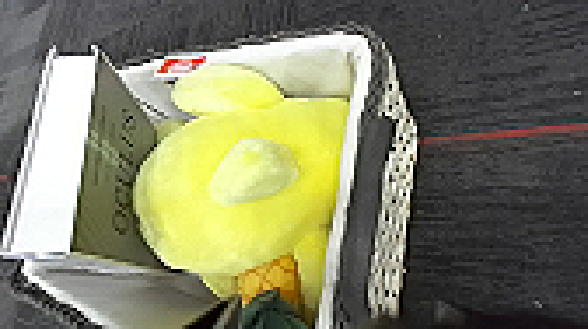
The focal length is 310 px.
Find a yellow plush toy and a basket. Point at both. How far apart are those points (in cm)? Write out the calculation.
Yellow plush toy: pixel (236, 180), depth ≈ 20.9 cm
Basket: pixel (316, 47), depth ≈ 24.6 cm
Gap across the image ≈ 12.1 cm
Depth gap = 24.6 - 20.9 = 3.7 cm
Total distance = √(gap across the image² + depth gap²) = √(12.1² + 3.7²) = 12.7 cm
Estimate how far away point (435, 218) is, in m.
0.321
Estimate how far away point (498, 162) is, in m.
0.309
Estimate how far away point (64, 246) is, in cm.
19.6
